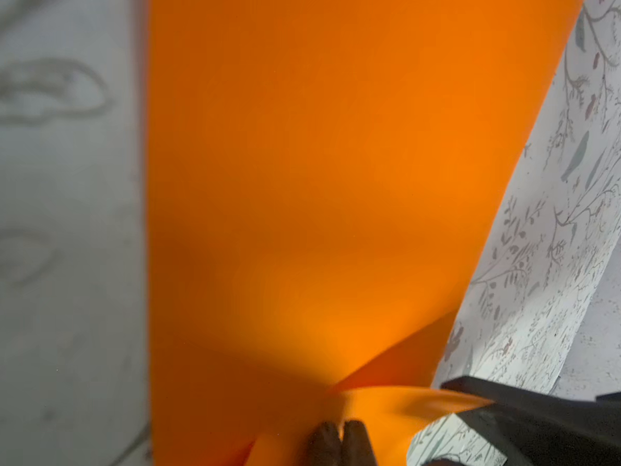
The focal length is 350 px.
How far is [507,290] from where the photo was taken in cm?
17.0

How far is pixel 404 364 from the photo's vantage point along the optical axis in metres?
0.111

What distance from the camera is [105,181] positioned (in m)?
0.043

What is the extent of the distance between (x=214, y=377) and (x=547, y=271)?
23.8 centimetres

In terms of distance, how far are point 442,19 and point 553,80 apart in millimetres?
80

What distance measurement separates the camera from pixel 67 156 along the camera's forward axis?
0.040 m

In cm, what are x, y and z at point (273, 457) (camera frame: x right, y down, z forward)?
(-0.8, 4.9, 8.1)

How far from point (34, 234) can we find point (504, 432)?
0.140 m

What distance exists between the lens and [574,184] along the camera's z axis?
191 millimetres

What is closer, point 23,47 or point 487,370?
point 23,47

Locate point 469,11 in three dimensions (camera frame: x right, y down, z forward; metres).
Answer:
(0.033, -0.043, 0.070)

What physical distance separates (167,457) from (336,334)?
3.9 cm

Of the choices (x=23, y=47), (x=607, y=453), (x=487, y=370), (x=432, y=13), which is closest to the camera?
(x=23, y=47)

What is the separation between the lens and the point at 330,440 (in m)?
0.083

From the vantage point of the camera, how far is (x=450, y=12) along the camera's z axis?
2.63 inches

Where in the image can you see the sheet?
(333,148)

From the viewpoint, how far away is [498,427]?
0.115 meters

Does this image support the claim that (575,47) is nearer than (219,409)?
No
